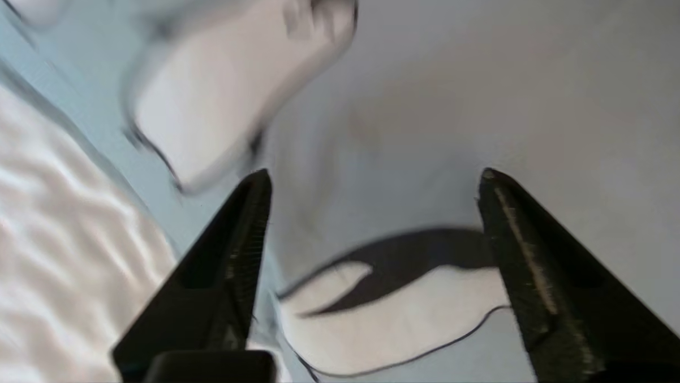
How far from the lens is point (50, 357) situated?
1.007 ft

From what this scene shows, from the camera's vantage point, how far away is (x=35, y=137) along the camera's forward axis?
1.035 feet

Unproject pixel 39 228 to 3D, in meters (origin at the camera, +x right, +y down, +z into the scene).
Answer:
(-0.254, 0.031, 0.312)

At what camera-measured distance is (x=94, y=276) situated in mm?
309

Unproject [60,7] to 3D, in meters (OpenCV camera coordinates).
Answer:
(-0.144, -0.095, 0.191)

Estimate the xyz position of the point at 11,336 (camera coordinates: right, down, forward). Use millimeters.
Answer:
(-274, 121, 308)

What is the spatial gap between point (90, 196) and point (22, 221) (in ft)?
0.20

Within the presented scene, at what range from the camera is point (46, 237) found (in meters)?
0.31

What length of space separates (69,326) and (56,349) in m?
0.02

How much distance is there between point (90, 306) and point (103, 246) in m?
0.05

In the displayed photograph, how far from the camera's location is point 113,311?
30.7cm

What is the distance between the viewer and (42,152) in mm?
315

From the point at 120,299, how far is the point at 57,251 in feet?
0.22

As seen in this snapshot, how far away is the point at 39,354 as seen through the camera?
30.7 centimetres

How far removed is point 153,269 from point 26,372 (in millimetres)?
135

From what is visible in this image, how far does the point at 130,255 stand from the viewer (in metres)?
0.31

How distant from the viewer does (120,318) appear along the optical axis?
12.07 inches

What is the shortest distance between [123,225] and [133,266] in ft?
0.12
